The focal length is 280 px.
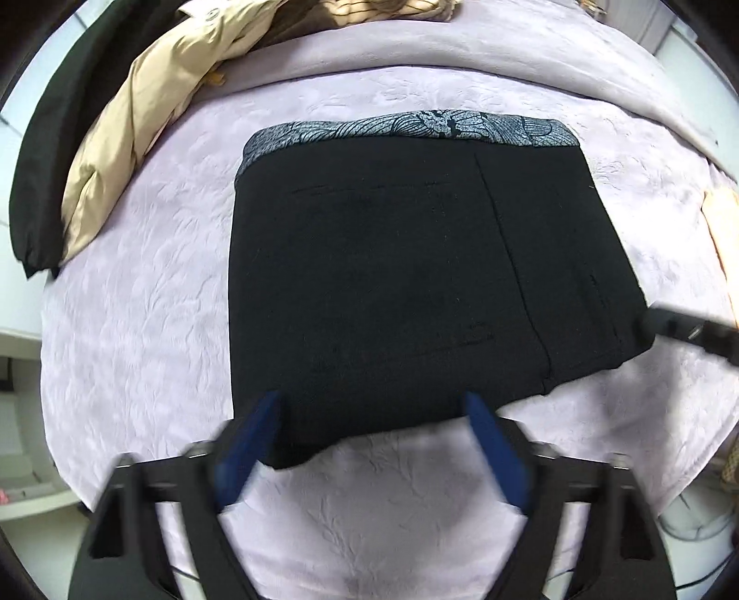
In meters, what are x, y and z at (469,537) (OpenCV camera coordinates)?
(0.074, 0.170, 0.156)

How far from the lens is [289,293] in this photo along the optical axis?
0.456 feet

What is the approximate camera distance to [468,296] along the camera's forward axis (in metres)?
0.139

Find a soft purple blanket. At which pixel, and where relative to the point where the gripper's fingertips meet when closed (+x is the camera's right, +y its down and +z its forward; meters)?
(139, 323), offset (-0.235, -0.024, 0.085)

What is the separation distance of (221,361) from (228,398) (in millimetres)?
30

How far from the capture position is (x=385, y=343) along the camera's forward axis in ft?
0.441

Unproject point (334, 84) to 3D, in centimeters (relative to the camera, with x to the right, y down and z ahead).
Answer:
(-4.3, -25.9, 24.3)

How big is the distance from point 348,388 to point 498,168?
0.523 feet

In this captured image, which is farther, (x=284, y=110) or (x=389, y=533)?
(x=284, y=110)

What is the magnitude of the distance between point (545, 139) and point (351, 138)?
143mm

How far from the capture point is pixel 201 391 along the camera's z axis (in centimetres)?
19.9

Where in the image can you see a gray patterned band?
(416, 127)

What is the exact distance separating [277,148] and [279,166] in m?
0.016

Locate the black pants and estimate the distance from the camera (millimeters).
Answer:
(393, 286), 139 millimeters

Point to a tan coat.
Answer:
(134, 143)

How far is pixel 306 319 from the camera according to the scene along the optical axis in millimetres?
137

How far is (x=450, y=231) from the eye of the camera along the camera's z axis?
145 millimetres

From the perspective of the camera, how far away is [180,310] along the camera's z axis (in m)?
0.213

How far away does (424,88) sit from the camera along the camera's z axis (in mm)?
228

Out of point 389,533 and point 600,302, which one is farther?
point 389,533

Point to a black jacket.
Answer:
(46, 162)

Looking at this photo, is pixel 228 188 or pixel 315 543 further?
pixel 228 188
